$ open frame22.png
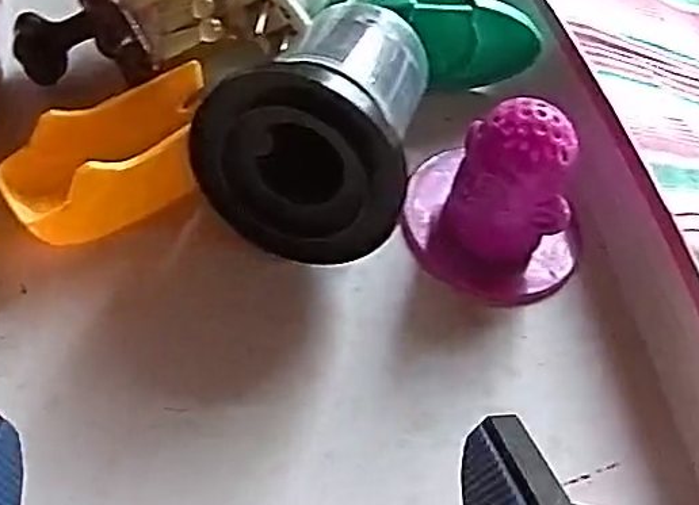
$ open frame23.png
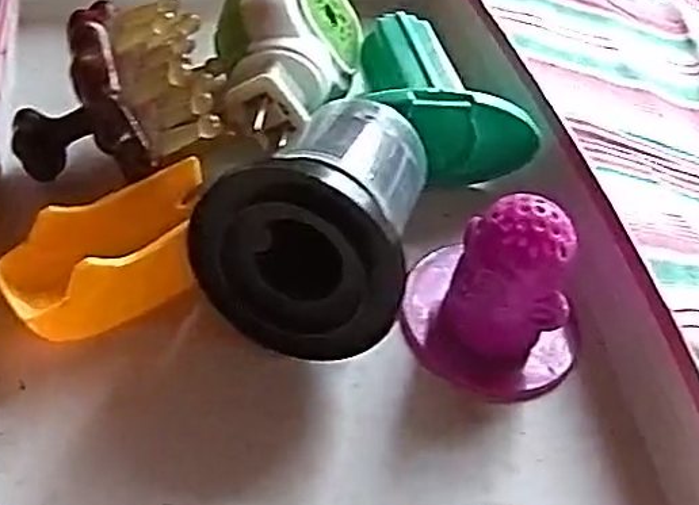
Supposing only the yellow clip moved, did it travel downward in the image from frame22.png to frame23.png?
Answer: yes
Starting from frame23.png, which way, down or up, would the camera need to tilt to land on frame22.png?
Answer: down
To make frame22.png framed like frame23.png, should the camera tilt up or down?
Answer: up
